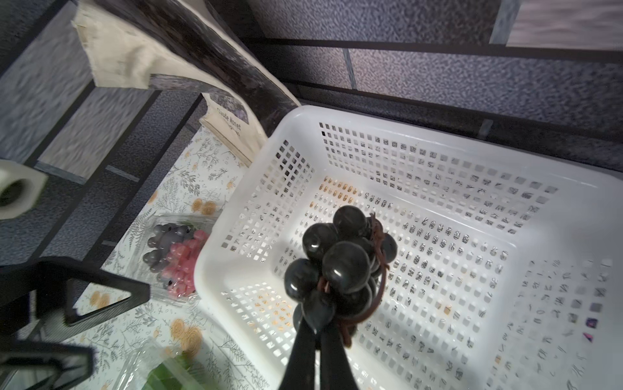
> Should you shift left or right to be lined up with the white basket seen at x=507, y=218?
For the white basket seen at x=507, y=218, it's right.
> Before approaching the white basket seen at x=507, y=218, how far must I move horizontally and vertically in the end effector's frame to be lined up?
The gripper should go 212 mm to the right and 40 mm down.
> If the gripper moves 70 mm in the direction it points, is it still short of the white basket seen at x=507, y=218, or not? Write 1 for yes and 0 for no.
1
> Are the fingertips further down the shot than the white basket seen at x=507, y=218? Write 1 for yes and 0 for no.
1.
